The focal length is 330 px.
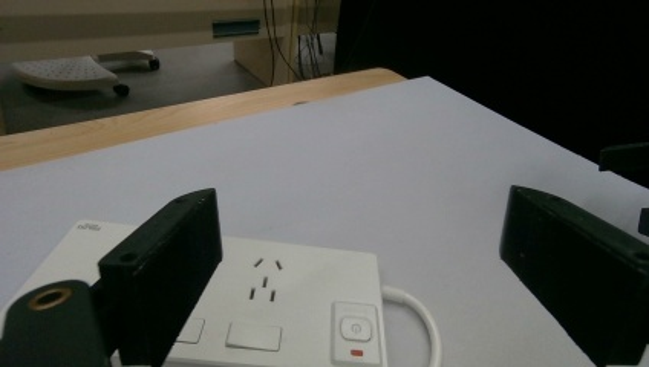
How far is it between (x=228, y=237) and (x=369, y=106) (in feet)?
1.02

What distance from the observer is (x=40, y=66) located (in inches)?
56.54

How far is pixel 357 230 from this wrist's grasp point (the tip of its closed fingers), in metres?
0.18

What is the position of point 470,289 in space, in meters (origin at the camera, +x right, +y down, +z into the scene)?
(0.114, 0.083, 0.259)

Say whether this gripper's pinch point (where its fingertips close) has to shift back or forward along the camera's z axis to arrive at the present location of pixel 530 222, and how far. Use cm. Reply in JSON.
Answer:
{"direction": "back", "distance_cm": 2.8}

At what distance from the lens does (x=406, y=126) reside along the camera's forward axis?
445mm

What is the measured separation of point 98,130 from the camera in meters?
0.38

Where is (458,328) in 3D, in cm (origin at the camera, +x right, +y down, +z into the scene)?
(9.4, 10.2, 23.3)

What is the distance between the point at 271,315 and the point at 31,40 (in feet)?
4.33

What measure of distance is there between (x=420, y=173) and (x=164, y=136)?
280 mm

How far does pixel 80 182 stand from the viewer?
29.0 centimetres

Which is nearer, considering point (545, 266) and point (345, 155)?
point (545, 266)

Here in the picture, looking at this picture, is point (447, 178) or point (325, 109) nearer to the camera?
point (447, 178)

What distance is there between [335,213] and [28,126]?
5.128ft

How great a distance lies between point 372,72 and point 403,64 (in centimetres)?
66.8

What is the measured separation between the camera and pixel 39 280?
192mm

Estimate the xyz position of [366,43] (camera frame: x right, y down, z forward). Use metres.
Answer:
(0.169, -0.568, 1.341)

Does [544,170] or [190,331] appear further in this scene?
[544,170]

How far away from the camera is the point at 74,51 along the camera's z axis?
1.10 m

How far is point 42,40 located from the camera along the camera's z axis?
104.2 centimetres

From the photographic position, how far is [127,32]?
3.824 ft

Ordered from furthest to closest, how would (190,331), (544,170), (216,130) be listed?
(544,170) > (216,130) > (190,331)

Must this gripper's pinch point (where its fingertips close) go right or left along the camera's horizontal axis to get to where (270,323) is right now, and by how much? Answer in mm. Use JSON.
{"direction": "left", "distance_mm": 41}

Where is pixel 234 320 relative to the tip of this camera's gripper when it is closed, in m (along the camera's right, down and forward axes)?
(-0.061, 0.071, 0.078)

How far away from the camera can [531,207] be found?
0.09 metres

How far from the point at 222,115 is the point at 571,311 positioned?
16.79 inches

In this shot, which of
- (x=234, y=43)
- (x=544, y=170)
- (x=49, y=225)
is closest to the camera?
(x=49, y=225)
